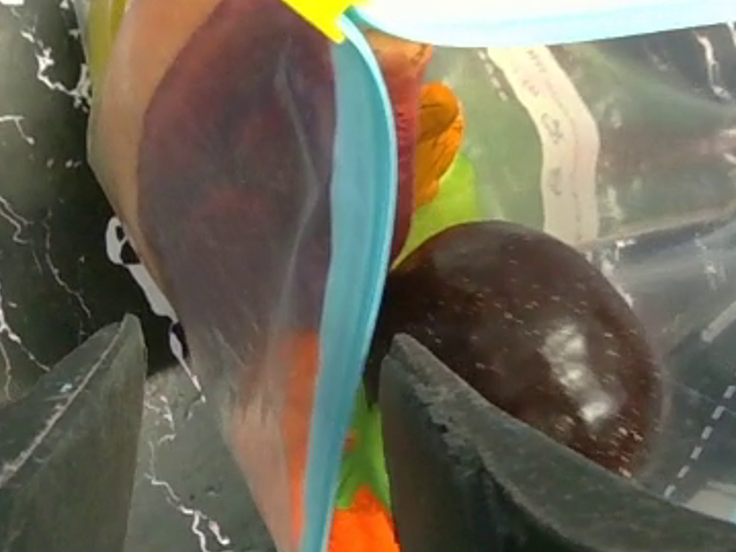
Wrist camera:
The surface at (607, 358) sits 18cm from the camera.
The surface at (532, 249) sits 19cm from the camera.
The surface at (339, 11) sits 12cm from the camera.
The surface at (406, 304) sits 18cm from the camera.
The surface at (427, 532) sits 10cm from the camera.
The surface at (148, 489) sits 37cm from the camera.
